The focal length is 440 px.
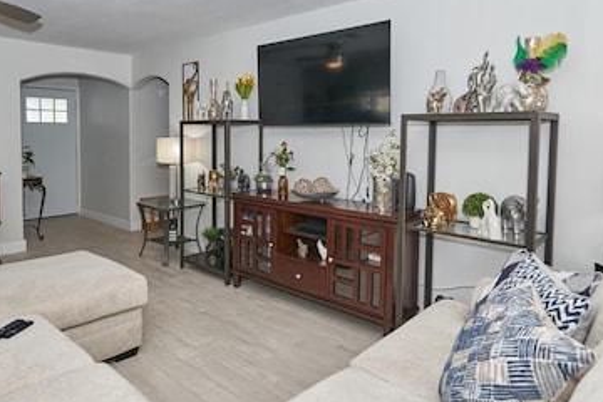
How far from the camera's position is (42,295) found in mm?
2263

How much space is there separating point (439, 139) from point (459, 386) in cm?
214

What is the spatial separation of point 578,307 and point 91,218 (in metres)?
6.71

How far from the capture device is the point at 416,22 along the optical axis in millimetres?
3218

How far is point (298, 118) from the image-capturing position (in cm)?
376

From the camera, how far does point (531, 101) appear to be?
2.69m

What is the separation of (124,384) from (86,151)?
6.07m

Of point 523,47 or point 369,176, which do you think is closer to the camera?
point 523,47

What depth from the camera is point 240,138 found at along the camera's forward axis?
4.52 m

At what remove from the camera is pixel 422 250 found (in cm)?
347

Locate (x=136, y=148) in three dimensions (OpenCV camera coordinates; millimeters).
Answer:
(-2350, -757, 5955)

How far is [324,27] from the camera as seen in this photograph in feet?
12.0

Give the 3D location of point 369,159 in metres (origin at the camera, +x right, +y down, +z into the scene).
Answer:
(0.49, -0.33, 3.44)

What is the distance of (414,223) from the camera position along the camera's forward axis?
10.3ft

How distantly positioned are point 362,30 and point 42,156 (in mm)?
5666

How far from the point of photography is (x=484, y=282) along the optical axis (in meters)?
2.26

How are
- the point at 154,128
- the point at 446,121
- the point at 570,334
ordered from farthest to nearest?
the point at 154,128 → the point at 446,121 → the point at 570,334

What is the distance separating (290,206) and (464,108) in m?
1.44

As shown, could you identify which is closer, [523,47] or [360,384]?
[360,384]

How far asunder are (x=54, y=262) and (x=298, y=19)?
2.78 meters

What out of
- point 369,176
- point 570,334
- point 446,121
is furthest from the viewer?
point 369,176

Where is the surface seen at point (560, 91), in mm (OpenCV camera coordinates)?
(1491, -669, 2802)

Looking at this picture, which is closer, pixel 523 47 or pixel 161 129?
pixel 523 47
